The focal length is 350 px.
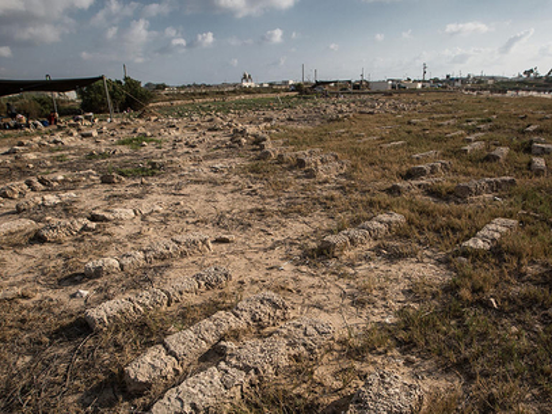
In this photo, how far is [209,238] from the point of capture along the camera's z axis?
5.62 m

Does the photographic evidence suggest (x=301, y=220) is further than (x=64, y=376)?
Yes

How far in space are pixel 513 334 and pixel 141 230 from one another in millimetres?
5573

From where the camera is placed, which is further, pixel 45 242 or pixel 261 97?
pixel 261 97

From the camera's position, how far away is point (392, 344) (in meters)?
3.25

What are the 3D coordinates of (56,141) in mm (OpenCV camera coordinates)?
(-9001, -2710, 15743)

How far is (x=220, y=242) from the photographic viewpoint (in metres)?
5.76

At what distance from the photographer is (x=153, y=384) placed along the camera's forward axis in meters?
3.01

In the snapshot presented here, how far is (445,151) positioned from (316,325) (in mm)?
9271

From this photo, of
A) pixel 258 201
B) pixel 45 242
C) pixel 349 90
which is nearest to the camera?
pixel 45 242

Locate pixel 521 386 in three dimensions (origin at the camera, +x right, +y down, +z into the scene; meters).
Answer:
(1.98, 1.44, 2.61)

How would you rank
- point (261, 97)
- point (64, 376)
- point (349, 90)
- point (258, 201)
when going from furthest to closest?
point (349, 90), point (261, 97), point (258, 201), point (64, 376)

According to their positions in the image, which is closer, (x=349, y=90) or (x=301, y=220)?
(x=301, y=220)

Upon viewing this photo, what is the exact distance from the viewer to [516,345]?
296 cm

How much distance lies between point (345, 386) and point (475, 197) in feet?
18.5

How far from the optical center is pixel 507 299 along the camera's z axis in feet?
11.9

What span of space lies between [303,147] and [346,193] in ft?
18.8

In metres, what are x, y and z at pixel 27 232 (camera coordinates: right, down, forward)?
(-4.07, 0.43, 6.36)

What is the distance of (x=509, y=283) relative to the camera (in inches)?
154

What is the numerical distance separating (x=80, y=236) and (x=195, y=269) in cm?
244

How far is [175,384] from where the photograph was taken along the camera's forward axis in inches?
120

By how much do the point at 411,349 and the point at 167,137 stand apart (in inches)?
618

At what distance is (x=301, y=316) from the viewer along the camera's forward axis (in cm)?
374
